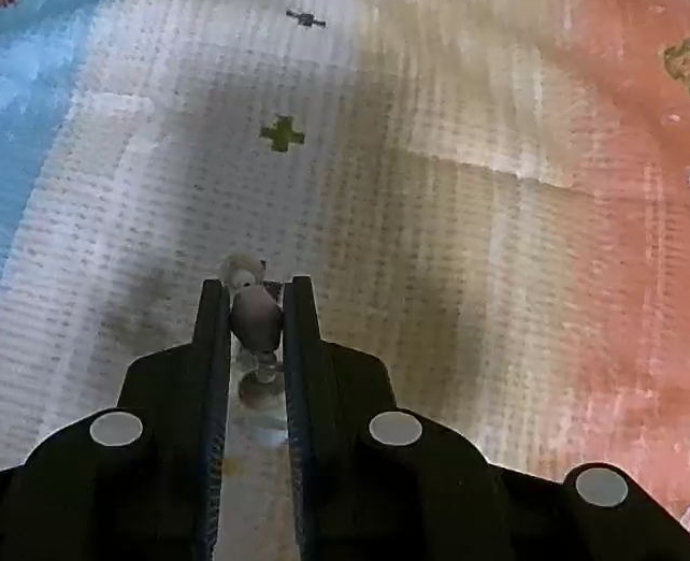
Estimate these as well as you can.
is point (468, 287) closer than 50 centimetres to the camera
Yep

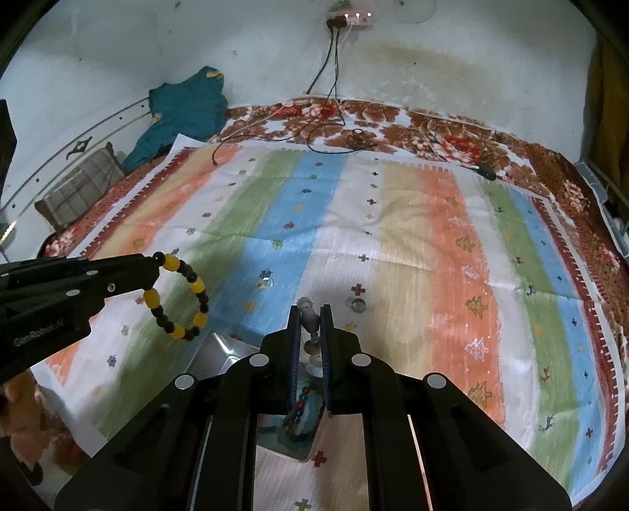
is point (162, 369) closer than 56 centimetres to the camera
Yep

